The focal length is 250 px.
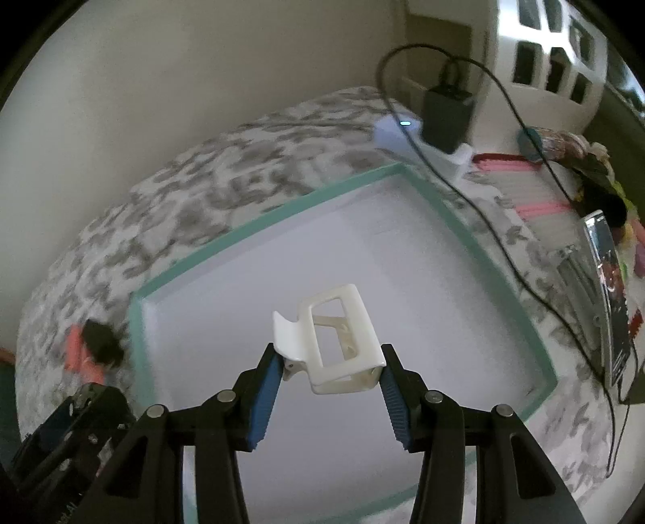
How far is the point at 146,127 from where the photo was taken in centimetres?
29.5

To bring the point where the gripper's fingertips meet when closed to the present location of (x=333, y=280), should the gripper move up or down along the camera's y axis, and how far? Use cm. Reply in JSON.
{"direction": "up", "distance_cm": 3.9}

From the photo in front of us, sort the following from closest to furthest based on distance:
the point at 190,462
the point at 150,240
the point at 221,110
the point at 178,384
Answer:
the point at 190,462 → the point at 178,384 → the point at 150,240 → the point at 221,110

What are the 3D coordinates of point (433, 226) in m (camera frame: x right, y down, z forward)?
(0.093, -0.050, 0.198)

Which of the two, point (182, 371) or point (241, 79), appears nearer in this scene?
point (182, 371)

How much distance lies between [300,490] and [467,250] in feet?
0.720

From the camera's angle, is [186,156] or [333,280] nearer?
[333,280]

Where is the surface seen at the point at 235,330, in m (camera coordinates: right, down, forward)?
(-0.073, 0.037, 0.187)

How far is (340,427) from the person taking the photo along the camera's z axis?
0.481 ft

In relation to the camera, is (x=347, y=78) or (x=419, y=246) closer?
(x=419, y=246)

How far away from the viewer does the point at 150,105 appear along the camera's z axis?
0.266 m

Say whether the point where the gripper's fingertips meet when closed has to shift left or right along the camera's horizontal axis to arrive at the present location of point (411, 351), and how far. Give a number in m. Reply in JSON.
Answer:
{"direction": "right", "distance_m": 0.058}

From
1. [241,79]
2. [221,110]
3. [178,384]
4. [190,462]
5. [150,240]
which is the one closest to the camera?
[190,462]

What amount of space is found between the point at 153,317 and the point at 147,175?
1.046 feet

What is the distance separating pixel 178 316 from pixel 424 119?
30.3 centimetres

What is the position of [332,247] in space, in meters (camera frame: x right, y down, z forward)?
(0.005, -0.031, 0.206)

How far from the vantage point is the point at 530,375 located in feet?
0.436

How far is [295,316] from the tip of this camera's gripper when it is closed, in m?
0.063

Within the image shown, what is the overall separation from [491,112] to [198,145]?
0.448 m

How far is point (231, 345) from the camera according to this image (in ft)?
0.599

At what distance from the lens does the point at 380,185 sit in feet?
0.711

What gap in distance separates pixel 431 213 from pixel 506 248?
0.265 feet

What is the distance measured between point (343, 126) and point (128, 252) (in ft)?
1.113

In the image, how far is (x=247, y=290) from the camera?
201mm

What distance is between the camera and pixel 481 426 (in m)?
0.061

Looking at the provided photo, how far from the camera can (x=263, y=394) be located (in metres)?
0.081

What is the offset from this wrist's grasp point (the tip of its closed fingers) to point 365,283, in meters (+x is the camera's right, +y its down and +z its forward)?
(0.028, -0.037, 0.059)
